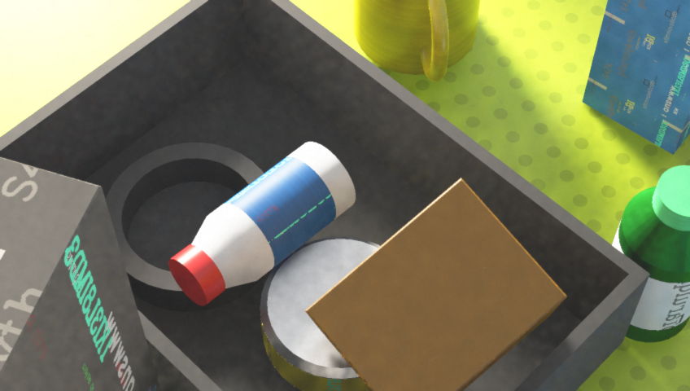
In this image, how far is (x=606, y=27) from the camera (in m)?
0.727

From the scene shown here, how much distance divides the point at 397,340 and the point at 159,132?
270 mm

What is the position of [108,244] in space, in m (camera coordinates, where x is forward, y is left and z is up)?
(0.527, 0.098, -0.020)

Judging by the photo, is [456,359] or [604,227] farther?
[604,227]

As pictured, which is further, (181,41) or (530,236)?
(181,41)

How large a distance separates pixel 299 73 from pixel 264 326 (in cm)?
17.6

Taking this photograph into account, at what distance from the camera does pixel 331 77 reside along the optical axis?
2.432ft

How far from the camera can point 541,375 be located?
60.6 cm

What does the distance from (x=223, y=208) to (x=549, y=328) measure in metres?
0.191

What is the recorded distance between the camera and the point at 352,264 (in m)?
0.682

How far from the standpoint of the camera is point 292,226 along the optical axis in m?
0.669

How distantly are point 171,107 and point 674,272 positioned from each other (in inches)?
12.55

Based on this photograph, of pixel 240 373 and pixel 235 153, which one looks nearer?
pixel 240 373

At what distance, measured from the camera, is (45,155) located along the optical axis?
2.335ft

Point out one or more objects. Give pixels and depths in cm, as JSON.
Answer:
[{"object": "mug", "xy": [410, 36], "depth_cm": 77.1}]

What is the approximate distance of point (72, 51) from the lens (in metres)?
0.812

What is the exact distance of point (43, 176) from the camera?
0.503 m

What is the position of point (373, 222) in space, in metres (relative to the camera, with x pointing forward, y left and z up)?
(0.738, -0.016, -0.016)
